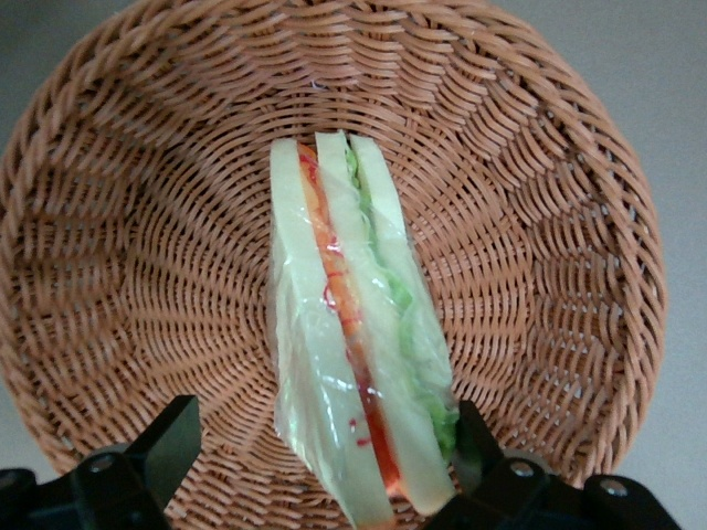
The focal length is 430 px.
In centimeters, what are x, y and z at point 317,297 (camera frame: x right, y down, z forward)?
(-1.3, 0.9, 14.6)

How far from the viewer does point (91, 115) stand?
17.7 cm

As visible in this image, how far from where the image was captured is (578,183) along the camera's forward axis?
17.3 cm

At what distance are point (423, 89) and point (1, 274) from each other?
0.20 m

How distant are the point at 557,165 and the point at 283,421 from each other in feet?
0.49

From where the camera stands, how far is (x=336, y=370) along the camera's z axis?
0.14 metres

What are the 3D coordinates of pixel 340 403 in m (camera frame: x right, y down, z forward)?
(-0.005, 0.042, 0.135)

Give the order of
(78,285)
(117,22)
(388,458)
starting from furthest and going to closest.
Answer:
(78,285), (117,22), (388,458)

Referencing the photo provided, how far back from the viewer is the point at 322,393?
0.444ft

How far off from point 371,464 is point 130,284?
0.17 m

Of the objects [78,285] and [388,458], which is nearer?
[388,458]

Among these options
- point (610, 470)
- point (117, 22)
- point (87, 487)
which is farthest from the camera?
point (610, 470)

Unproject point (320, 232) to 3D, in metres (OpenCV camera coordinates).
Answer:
(-0.013, -0.014, 0.158)

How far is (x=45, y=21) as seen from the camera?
0.22 meters

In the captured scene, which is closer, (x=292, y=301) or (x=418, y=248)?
(x=292, y=301)

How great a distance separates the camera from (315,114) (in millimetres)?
204

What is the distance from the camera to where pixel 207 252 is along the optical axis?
0.735 ft

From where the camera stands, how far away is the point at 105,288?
225 millimetres

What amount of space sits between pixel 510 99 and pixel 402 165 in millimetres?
56

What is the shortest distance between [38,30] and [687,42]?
31.8 centimetres

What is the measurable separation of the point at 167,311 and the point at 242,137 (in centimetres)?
10.2

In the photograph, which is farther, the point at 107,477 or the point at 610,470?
the point at 610,470

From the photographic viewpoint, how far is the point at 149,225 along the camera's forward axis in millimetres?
220
